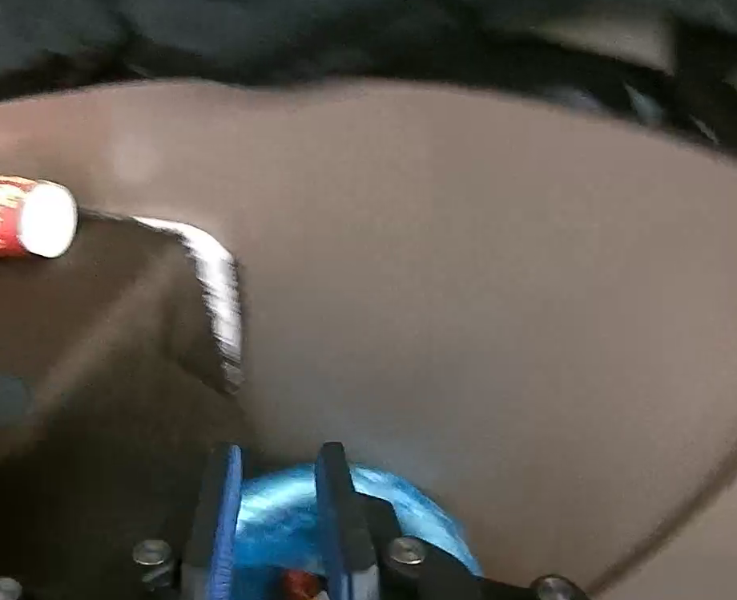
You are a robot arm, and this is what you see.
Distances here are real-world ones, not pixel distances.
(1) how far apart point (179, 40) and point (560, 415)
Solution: Approx. 29.4 cm
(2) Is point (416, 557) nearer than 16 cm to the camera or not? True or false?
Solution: True
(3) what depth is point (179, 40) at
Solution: Approx. 19.5 cm
